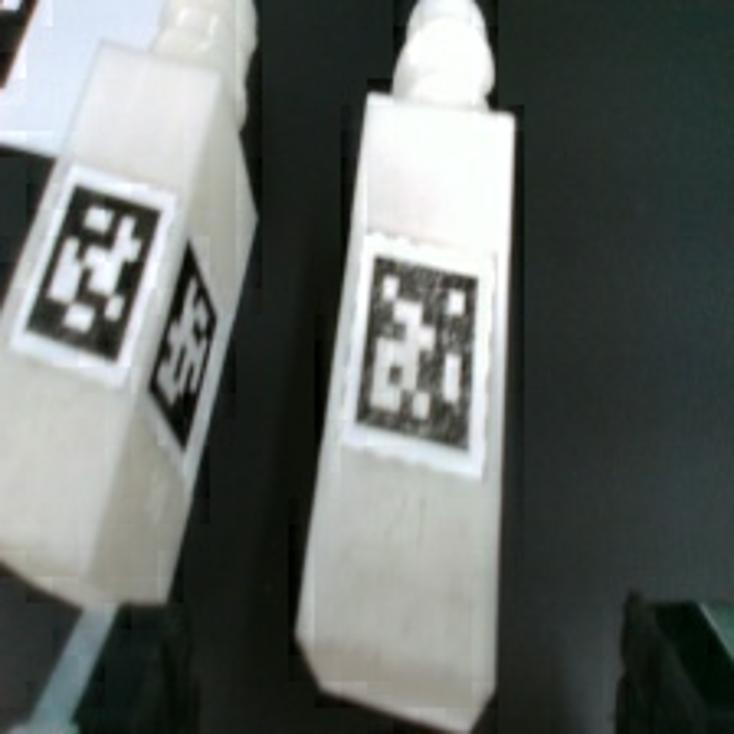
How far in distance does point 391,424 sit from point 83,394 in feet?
0.176

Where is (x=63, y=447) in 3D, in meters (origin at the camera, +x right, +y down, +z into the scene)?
(-0.052, 0.008, 0.088)

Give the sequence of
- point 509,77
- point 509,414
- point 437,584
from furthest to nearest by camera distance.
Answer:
point 509,77
point 509,414
point 437,584

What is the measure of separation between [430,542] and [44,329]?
0.073m

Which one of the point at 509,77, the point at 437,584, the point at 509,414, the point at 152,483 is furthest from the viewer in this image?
the point at 509,77

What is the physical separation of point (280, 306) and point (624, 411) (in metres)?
0.083

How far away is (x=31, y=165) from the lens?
0.143 m

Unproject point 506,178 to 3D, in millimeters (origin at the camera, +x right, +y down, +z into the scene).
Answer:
(25, -19, 98)

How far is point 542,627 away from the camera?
0.351ft

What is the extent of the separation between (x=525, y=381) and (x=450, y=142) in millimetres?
40

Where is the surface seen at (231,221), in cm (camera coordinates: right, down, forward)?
(-3.3, -1.8, 12.1)

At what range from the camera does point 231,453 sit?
0.119m

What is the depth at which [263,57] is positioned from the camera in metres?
0.152

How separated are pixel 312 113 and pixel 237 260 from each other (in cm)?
3.6

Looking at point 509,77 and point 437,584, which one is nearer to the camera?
point 437,584

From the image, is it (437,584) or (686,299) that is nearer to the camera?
(437,584)

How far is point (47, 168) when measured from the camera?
0.468 feet

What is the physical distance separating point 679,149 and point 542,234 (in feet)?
0.134

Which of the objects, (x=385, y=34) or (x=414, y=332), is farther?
(x=385, y=34)

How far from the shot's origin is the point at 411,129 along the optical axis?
4.00 inches

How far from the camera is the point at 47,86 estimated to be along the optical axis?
150mm

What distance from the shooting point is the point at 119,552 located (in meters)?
0.090

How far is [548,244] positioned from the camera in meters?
0.131
